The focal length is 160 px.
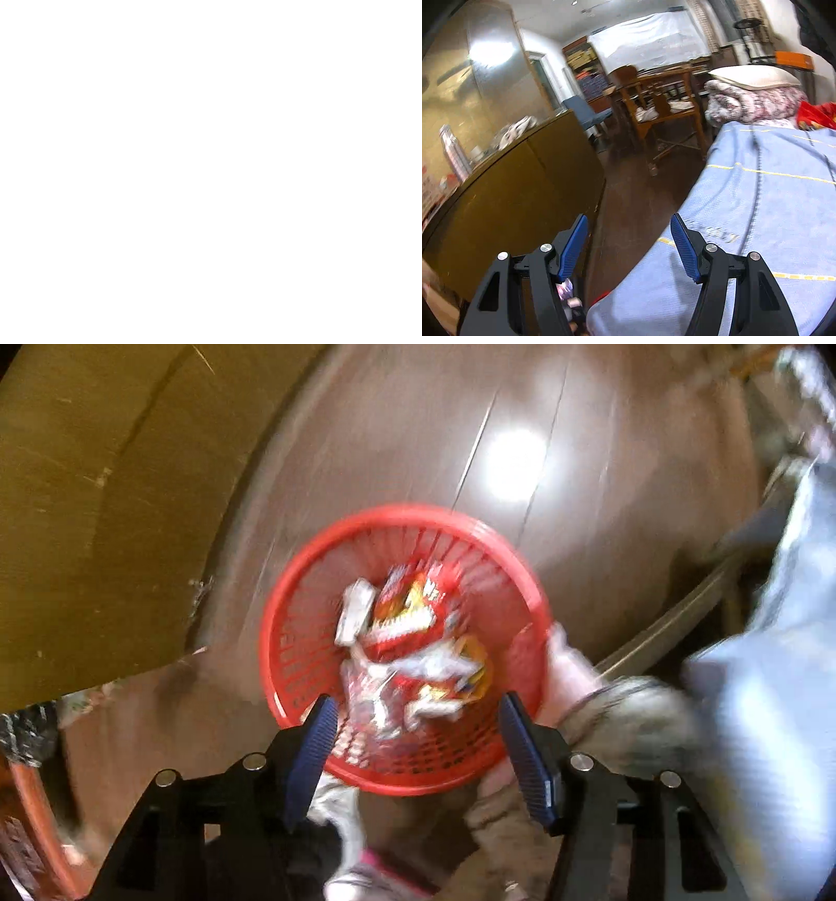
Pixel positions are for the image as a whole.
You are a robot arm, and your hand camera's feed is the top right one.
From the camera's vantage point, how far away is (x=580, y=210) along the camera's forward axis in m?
0.81

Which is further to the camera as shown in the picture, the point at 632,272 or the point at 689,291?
the point at 632,272

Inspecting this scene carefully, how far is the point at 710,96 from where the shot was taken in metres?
1.00

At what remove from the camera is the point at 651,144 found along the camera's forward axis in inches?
65.57

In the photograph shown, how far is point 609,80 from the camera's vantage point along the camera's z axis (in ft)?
8.69

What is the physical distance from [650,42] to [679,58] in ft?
2.02

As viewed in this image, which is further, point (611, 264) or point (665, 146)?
point (665, 146)

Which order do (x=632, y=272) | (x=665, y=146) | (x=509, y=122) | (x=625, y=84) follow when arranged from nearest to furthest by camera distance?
(x=632, y=272) → (x=509, y=122) → (x=625, y=84) → (x=665, y=146)

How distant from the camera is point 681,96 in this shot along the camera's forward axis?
2276 millimetres

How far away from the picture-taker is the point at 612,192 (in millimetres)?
1237

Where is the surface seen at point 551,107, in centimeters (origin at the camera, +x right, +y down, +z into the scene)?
(-61.3, -53.0, 103.9)

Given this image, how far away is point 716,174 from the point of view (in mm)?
240

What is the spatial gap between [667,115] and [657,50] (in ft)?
7.62

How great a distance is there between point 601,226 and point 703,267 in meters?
0.96

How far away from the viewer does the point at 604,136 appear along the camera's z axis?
2.69 meters

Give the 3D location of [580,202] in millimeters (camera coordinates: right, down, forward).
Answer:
(-277, 142, 832)

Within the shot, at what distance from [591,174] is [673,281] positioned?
1007 millimetres

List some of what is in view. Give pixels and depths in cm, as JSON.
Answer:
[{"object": "wooden chair", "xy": [662, 109], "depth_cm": 87.8}]
